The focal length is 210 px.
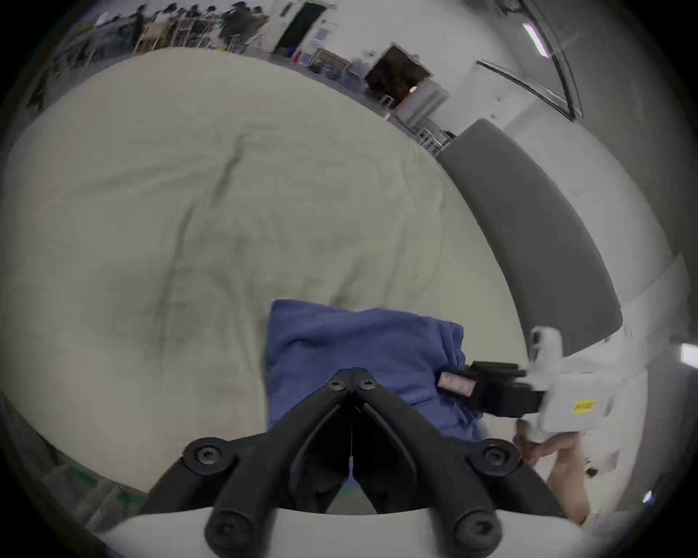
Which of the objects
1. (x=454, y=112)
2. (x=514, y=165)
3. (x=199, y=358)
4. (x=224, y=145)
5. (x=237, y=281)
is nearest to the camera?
(x=199, y=358)

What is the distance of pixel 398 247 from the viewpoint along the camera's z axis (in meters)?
0.34

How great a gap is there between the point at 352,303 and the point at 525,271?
3.129 ft

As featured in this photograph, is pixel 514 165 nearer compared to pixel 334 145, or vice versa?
pixel 334 145

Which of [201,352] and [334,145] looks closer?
[201,352]

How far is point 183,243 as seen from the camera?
14.9 cm

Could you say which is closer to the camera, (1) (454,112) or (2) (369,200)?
(2) (369,200)

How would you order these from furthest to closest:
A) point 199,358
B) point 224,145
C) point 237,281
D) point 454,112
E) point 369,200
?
point 454,112 > point 369,200 > point 224,145 > point 237,281 > point 199,358

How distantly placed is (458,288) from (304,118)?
0.55 m

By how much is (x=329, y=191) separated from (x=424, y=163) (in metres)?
0.81

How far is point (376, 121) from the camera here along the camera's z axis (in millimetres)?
824

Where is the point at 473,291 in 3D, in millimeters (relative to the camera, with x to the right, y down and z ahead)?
(321, 31, 475)

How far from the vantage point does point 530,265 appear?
0.71 metres

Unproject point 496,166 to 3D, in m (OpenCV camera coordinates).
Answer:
(0.839, -0.647, 0.874)

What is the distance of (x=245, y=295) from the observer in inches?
6.57

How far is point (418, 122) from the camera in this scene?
16.133 ft

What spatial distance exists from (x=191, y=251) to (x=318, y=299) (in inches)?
5.26

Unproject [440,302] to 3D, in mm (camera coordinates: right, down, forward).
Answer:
(163, 41, 348)

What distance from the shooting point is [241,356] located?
0.15 meters

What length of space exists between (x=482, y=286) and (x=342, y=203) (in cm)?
49.7

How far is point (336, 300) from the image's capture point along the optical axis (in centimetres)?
22.1

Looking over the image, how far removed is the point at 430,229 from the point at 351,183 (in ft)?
0.77

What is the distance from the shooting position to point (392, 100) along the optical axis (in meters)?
5.27
